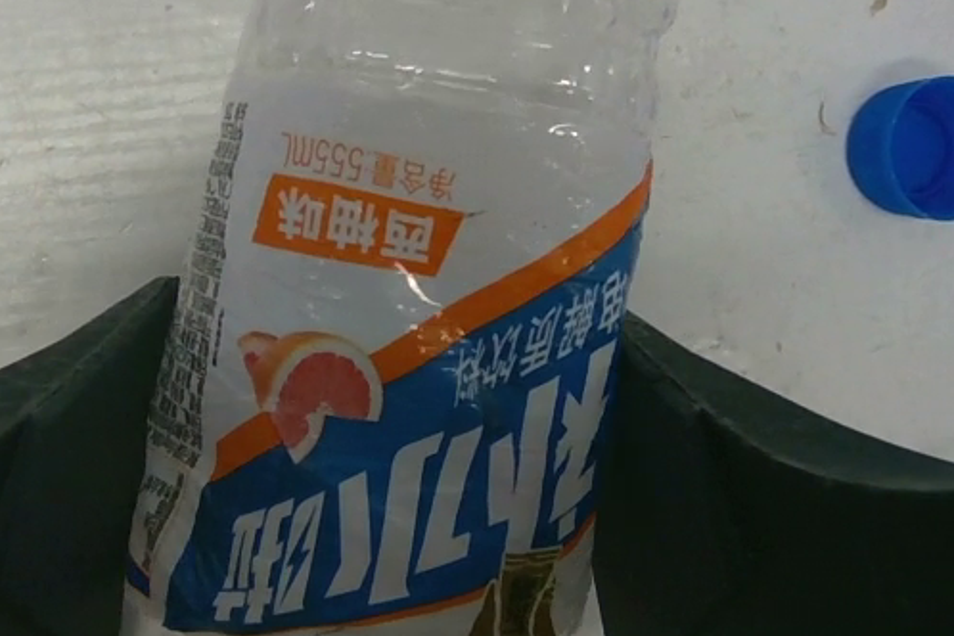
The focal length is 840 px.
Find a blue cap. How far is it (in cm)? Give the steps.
Location: (928, 140)
Opposite edges: (928, 79), (928, 217)
Apparent span = 217 − 79 = 138 px
Actual span ≈ 3.0 cm
Depth = focal length × actual span / apparent span = 840 × 3.0 / 138 = 18.3 cm
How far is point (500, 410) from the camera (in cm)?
10.2
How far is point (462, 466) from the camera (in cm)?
10.0
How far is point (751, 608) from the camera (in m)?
0.069
